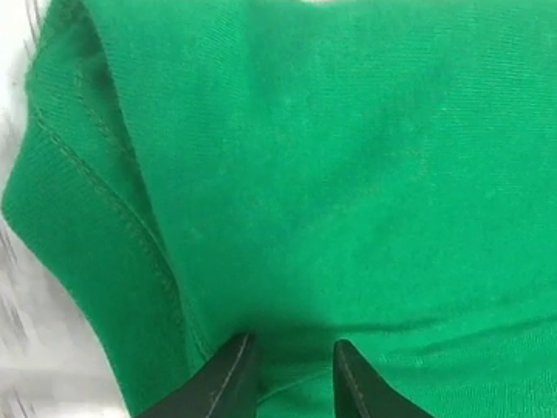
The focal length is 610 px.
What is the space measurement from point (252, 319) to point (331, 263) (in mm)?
23

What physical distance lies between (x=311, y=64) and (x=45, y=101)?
52 mm

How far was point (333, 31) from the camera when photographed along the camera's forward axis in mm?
127

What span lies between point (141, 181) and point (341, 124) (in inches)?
1.71

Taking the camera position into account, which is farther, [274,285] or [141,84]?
[274,285]

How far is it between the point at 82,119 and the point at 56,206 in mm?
19

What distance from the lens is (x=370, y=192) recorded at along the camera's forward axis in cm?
13.8

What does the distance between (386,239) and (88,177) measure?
67 millimetres

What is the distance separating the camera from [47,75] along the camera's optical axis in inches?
4.66

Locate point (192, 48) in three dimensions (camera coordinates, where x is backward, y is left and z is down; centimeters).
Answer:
(-11.9, 1.6, -3.0)

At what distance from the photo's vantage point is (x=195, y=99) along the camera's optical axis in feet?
0.399

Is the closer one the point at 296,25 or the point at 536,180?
the point at 296,25

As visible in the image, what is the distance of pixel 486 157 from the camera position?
0.142 meters

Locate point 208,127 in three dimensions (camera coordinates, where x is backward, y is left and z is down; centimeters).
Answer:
(-12.4, 1.4, -1.6)

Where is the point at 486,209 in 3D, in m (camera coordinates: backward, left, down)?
(-0.147, -0.051, 0.000)

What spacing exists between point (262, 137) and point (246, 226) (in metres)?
0.020

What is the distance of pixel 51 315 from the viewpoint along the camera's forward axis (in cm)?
13.7

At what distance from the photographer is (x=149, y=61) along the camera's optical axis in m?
0.118

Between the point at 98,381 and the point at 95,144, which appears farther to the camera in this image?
the point at 98,381

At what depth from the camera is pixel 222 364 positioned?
118mm

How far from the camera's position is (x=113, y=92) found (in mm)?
121
